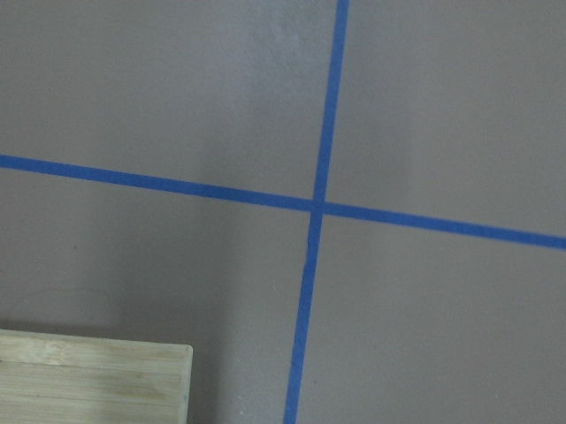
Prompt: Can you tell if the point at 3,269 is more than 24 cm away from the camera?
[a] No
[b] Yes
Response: [b]

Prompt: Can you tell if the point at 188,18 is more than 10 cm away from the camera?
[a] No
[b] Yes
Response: [b]

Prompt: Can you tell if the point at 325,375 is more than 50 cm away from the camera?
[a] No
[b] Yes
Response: [a]

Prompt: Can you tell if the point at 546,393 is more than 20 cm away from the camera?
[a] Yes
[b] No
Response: [a]

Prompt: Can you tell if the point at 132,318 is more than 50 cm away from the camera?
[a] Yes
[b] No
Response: [b]

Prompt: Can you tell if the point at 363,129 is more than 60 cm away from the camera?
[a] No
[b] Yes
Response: [a]

